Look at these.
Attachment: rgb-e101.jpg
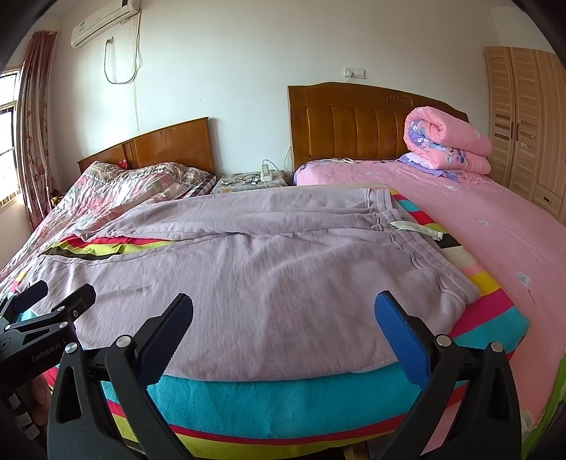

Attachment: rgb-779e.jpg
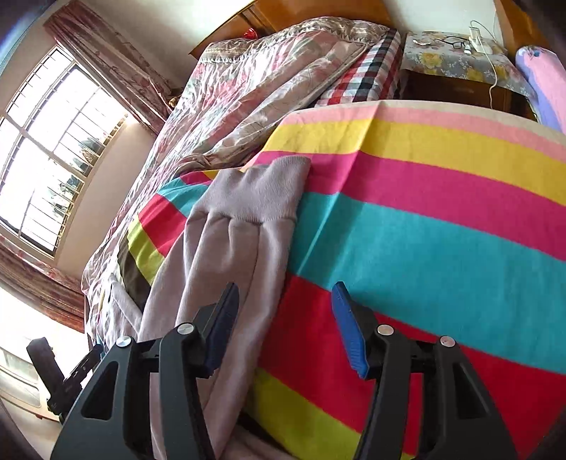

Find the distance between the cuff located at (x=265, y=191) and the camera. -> 6.6 in
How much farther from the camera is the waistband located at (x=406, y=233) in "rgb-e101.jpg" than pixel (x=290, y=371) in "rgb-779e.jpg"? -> 9.3 in
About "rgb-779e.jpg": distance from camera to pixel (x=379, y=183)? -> 5.2 in
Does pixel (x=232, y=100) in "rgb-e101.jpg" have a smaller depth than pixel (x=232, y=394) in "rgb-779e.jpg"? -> nope
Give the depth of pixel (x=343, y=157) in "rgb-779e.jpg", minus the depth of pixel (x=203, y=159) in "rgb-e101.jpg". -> -54.3 in
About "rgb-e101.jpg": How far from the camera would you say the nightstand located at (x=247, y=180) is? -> 56.7 in
